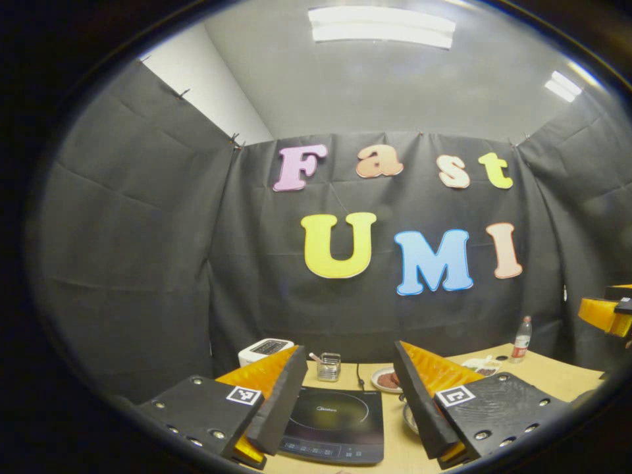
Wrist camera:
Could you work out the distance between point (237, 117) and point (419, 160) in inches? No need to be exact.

76

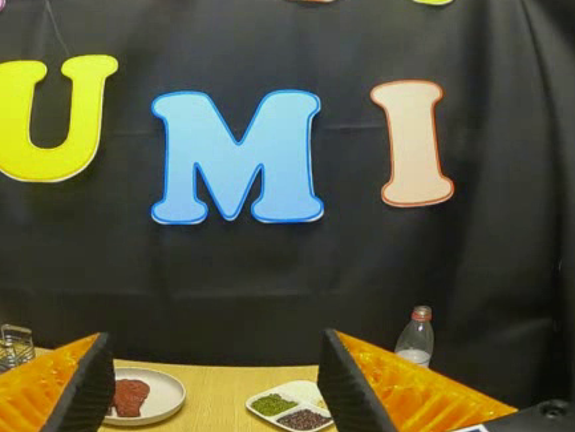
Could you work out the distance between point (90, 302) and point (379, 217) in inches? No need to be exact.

18

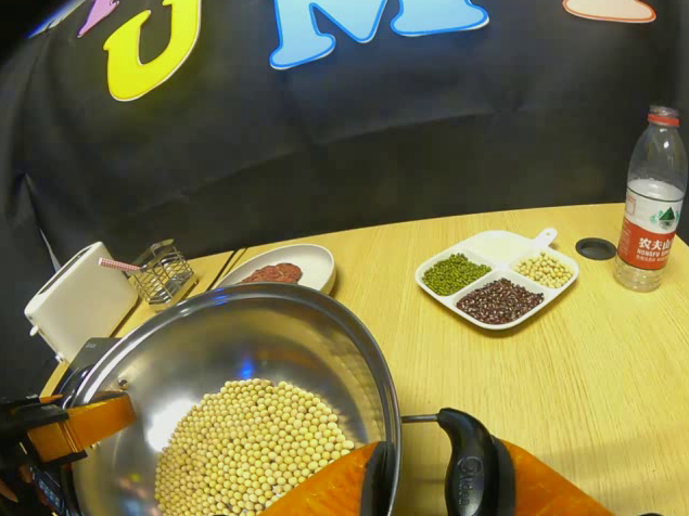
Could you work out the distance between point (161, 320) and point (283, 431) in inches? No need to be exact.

6

